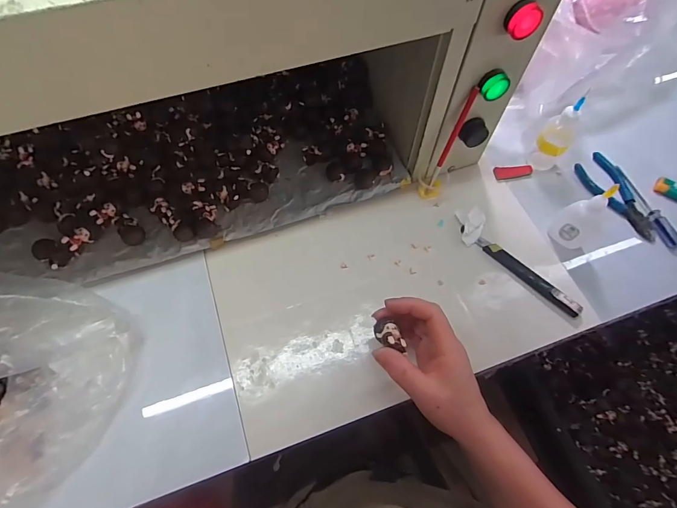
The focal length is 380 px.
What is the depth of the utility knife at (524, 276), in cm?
44.2
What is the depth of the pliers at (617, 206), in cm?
48.6
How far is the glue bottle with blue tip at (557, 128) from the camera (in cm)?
47.9
